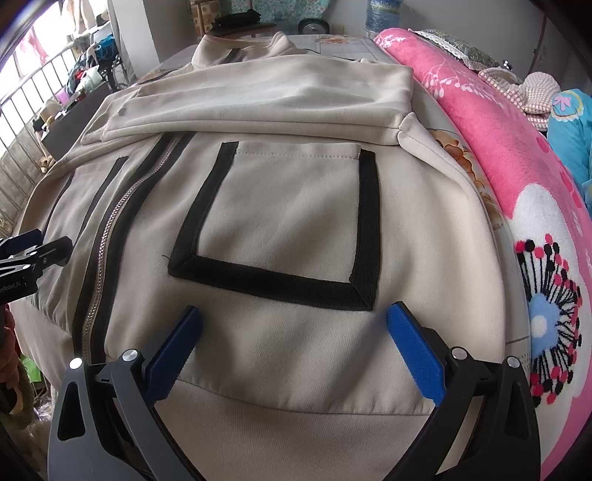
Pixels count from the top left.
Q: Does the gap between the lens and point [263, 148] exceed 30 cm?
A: nope
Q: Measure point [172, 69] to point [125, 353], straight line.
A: 54.3 cm
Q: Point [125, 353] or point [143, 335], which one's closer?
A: point [125, 353]
